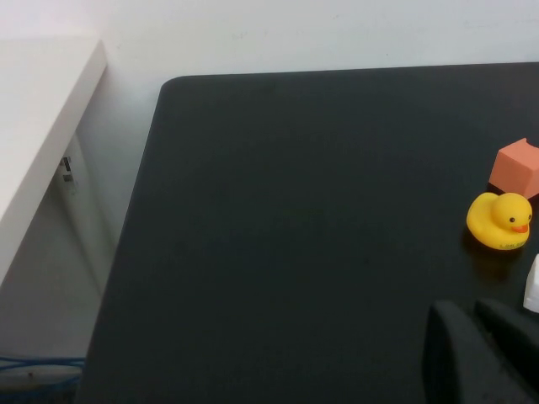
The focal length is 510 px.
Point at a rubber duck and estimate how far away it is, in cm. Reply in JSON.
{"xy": [499, 221], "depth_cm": 40.7}
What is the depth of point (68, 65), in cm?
60.3
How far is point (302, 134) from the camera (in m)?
0.558
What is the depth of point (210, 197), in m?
0.477
